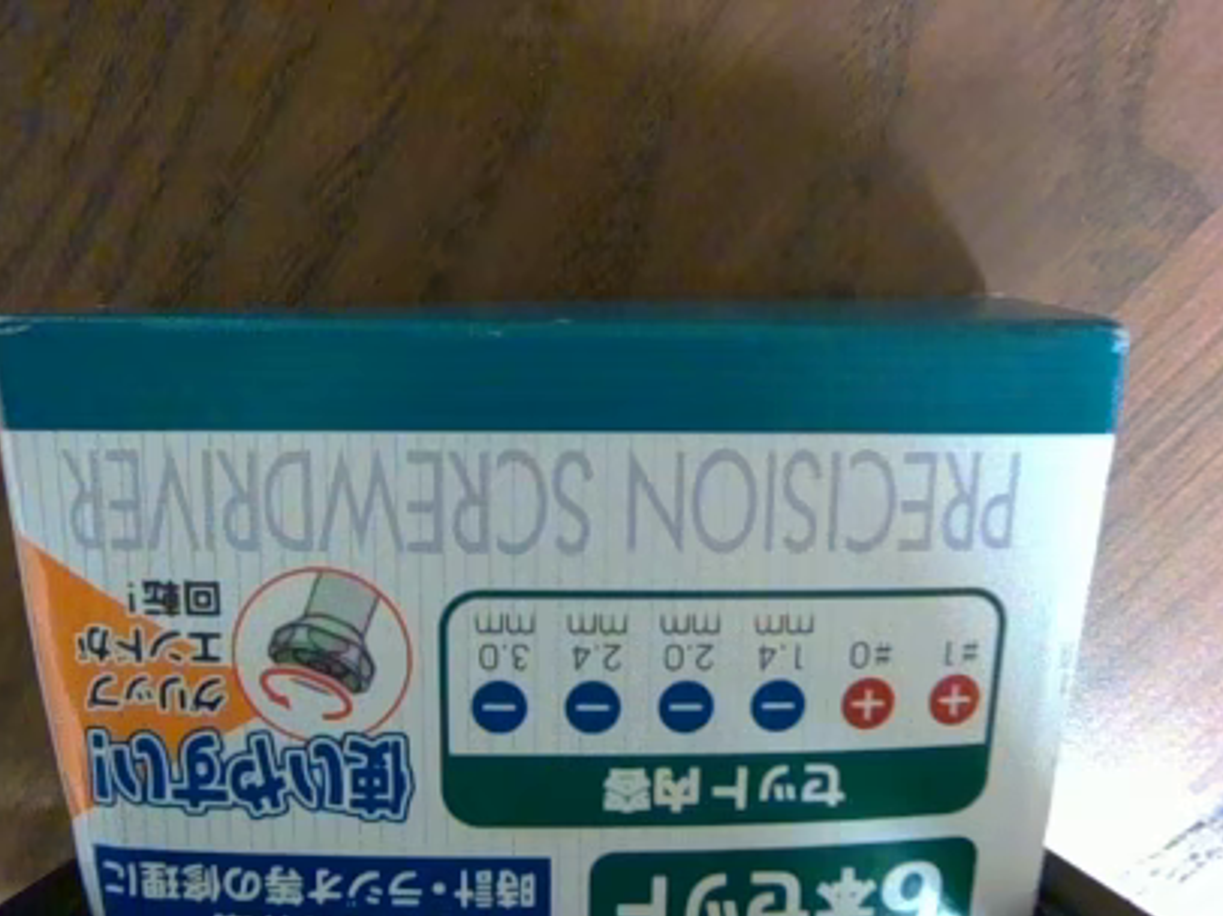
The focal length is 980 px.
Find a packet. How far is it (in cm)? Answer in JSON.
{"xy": [555, 607], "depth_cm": 6.2}
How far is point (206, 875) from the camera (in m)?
0.067
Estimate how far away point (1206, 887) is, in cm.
9.3
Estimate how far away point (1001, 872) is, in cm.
6.8
